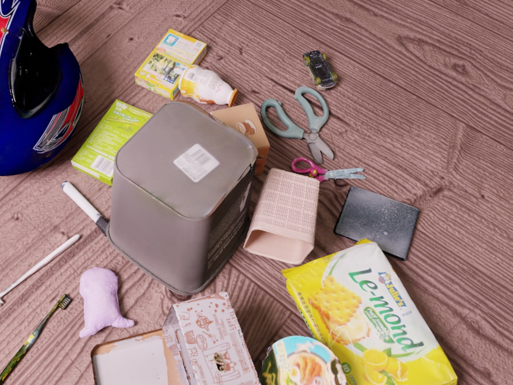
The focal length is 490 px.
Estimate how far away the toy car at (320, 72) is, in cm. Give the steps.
Edges: (310, 51), (329, 88)
Real size across the view ~ 8.2 cm
Size in pixels = sqrt((329 - 310)**2 + (88 - 51)**2) = 42 px
Distance from the camera = focal length * real size / size in pixels = 490 * 8.2 / 42 = 95.7 cm
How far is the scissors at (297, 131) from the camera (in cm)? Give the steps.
Edges: (315, 90), (315, 162)
Real size across the view ~ 13.4 cm
Size in pixels = 162 - 90 = 72 px
Distance from the camera = focal length * real size / size in pixels = 490 * 13.4 / 72 = 91.2 cm
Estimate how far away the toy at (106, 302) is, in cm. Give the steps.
Edges: (94, 267), (94, 334)
Real size across the view ~ 10.3 cm
Size in pixels = 334 - 267 = 67 px
Distance from the camera = focal length * real size / size in pixels = 490 * 10.3 / 67 = 75.3 cm
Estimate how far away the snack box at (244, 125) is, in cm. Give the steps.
Edges: (215, 110), (262, 174)
Real size across the view ~ 13.6 cm
Size in pixels = sqrt((262 - 215)**2 + (174 - 110)**2) = 79 px
Distance from the camera = focal length * real size / size in pixels = 490 * 13.6 / 79 = 84.4 cm
